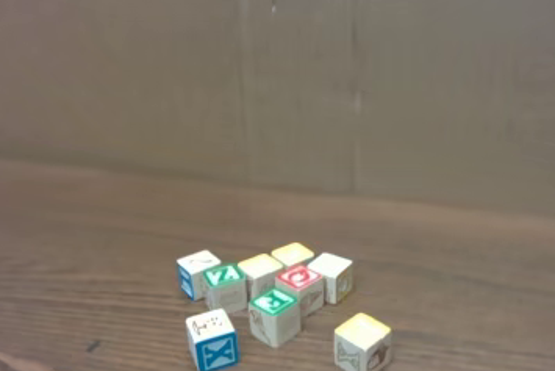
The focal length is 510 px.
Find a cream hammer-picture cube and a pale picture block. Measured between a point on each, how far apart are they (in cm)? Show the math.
Cream hammer-picture cube: pixel (275, 315), depth ≈ 37.7 cm
Pale picture block: pixel (361, 342), depth ≈ 34.6 cm
Offset across the image ≈ 6.2 cm
Depth offset = 37.7 − 34.6 = 3.1 cm
Total distance = √(offset across the image² + depth offset²) = √(6.2² + 3.1²) = 6.9 cm
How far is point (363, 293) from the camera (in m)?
0.450
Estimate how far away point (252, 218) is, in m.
0.600
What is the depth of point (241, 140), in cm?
67.5
